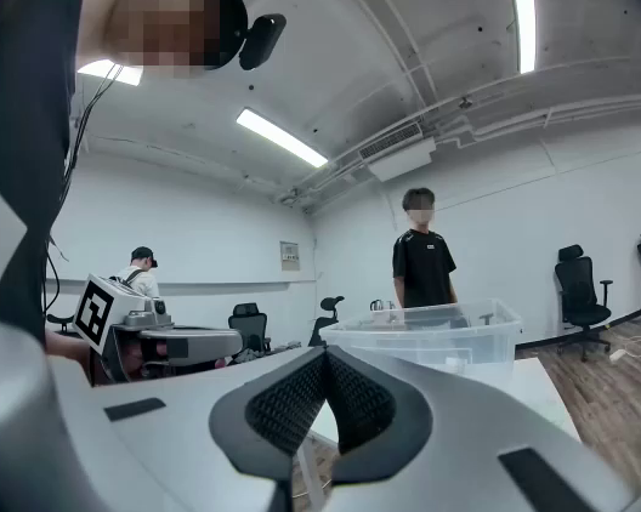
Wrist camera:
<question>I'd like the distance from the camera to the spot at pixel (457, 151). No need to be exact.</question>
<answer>about 7ft</answer>
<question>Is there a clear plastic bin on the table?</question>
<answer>Yes, a clear plastic bin is on the table.</answer>
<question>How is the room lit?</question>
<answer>Brightly, by long ceiling lights.</answer>
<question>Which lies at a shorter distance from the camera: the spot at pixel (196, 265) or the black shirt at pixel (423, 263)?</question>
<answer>the black shirt at pixel (423, 263)</answer>
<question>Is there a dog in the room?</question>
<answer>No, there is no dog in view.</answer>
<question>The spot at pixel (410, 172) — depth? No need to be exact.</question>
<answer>about 9ft</answer>
